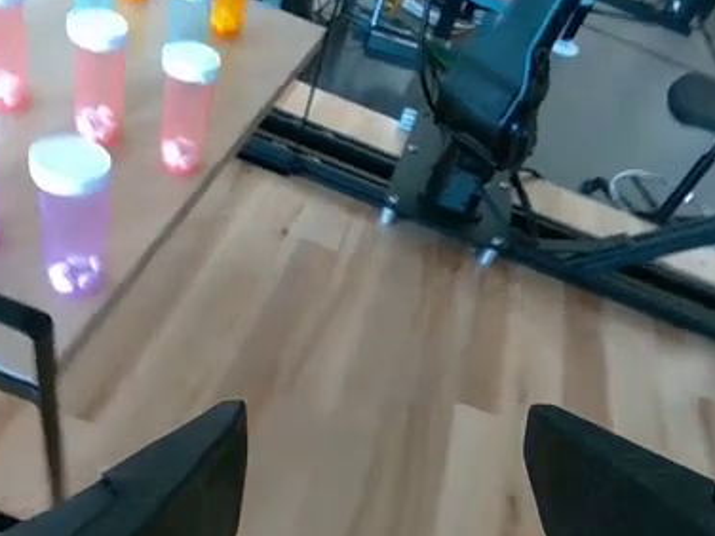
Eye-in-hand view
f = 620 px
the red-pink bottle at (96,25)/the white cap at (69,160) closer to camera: white cap
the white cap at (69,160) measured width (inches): 1.1
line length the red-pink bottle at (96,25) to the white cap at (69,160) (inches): 4.3
